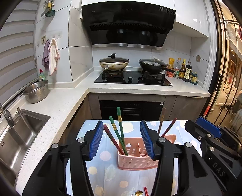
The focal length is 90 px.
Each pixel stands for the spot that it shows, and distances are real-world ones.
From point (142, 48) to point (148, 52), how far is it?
3.65 inches

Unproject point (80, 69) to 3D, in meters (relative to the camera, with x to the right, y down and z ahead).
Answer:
(-0.407, -0.278, 0.830)

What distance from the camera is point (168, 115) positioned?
34.48 inches

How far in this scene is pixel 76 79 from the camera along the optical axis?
0.759 metres

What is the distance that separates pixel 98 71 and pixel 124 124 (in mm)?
912

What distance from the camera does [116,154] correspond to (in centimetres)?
32.6

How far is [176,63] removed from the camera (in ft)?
3.550

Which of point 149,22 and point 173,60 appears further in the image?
point 173,60

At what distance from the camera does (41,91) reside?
0.527 m

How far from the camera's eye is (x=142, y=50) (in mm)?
1079

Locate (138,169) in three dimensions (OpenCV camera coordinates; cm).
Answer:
(6.5, 26.8, 26.7)

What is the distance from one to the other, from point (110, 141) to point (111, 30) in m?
1.043

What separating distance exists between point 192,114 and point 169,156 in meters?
1.151

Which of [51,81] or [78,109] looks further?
[51,81]

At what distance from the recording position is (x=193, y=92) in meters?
0.710

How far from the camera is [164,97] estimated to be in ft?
2.502

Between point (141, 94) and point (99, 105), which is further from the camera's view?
point (99, 105)
